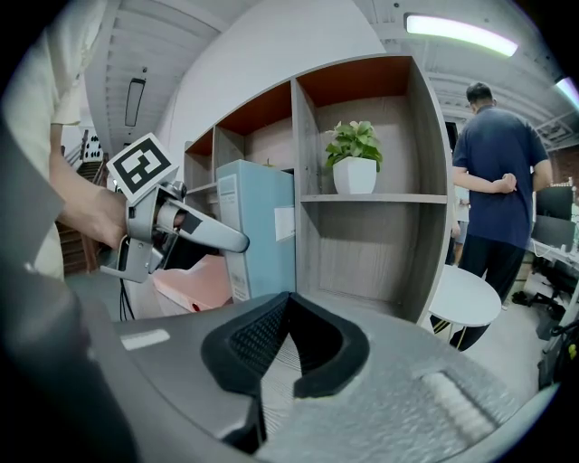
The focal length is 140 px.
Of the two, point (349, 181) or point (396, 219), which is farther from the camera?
point (396, 219)

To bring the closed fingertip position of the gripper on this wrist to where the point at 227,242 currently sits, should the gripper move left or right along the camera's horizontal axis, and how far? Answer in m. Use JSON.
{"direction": "left", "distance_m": 0.062}

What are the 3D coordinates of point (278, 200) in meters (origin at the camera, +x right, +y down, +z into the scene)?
(-0.019, -0.044, 0.223)

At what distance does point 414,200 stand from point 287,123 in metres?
0.412

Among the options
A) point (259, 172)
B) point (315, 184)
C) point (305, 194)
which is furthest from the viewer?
point (315, 184)

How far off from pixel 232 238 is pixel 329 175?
0.988ft

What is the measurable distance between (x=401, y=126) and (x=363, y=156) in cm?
16.7

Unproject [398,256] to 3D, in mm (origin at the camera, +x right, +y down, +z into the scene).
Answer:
(270, 73, 282)

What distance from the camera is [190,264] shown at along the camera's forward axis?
0.169 metres

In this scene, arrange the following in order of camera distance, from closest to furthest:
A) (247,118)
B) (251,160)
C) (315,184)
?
(315,184)
(247,118)
(251,160)

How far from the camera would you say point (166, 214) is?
4.53 inches

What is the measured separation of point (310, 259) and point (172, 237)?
0.921 ft

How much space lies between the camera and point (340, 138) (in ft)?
0.698

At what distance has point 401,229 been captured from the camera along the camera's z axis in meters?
0.272

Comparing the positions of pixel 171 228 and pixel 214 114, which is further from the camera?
pixel 214 114

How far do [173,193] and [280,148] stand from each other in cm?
37.1

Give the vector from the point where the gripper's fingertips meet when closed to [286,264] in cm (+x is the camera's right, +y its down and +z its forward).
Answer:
(0.1, 1.9, 14.9)

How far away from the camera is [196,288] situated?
29.7 centimetres

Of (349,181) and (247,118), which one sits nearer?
(349,181)

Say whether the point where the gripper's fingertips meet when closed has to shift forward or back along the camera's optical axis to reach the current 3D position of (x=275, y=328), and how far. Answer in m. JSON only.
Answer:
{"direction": "back", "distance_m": 0.022}

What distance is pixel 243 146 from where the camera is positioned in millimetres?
478

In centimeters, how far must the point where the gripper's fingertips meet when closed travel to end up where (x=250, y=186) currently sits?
13.2

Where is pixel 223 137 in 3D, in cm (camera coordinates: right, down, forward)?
(-23.0, -31.2, 39.7)

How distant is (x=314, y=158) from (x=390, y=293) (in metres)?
0.404

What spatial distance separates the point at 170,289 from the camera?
0.290m

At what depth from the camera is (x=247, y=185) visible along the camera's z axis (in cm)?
16.8

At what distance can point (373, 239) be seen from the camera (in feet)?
1.021
